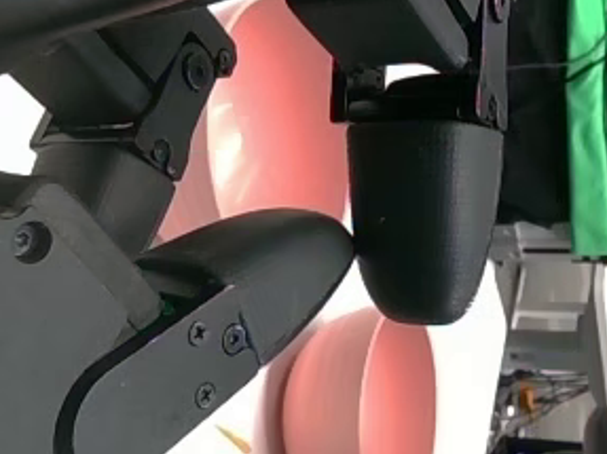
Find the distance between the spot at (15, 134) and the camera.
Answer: Its depth is about 286 mm.
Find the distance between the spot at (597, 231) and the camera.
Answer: Its depth is about 1139 mm.
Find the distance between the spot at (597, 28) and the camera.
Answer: Its depth is about 1002 mm.
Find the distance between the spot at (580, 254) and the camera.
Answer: Its depth is about 1172 mm.
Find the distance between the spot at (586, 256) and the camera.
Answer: Its depth is about 1177 mm.
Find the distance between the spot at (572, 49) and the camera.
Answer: Its depth is about 993 mm.
